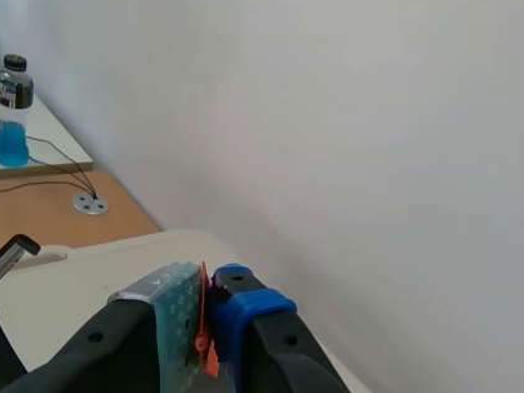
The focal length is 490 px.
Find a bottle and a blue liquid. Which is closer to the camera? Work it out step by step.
Bottle: pixel (13, 83), depth ≈ 91.1 cm
Blue liquid: pixel (10, 152), depth ≈ 101.1 cm
Depths: 91.1 < 101.1
Closer: bottle
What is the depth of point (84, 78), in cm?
112.5
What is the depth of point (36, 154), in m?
1.081
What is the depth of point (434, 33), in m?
0.558
